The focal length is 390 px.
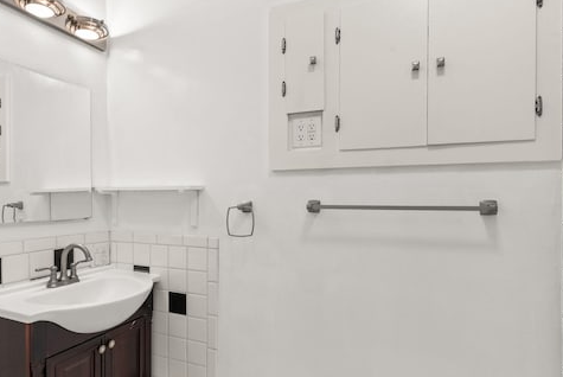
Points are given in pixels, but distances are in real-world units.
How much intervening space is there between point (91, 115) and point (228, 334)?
4.44ft

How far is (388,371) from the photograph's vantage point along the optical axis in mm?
1546

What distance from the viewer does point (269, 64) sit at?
68.6 inches

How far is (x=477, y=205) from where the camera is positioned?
1.45 metres

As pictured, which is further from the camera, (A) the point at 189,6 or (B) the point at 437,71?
(A) the point at 189,6

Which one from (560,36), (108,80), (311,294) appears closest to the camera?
(560,36)

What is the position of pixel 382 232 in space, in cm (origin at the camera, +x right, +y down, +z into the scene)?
(39, 18, 157)

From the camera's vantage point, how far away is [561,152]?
1.36 metres

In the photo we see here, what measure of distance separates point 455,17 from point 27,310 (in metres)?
1.87

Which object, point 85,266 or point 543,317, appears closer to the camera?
point 543,317

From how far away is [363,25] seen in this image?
5.22 feet

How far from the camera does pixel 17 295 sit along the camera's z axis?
1501mm

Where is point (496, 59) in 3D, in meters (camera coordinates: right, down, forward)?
(0.73, -0.44, 1.43)

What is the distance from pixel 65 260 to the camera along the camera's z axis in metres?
1.72

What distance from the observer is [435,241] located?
4.93ft

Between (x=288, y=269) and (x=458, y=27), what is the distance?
1129 millimetres

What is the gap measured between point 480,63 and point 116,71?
5.72 ft

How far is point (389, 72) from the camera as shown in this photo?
1551 mm

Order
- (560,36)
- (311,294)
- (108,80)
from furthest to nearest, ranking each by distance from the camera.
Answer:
1. (108,80)
2. (311,294)
3. (560,36)

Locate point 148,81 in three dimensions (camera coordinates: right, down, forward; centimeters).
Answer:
(-70, -56, 201)

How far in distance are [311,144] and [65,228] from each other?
1.27 meters

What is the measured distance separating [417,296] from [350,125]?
2.35ft

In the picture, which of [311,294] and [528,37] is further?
[311,294]
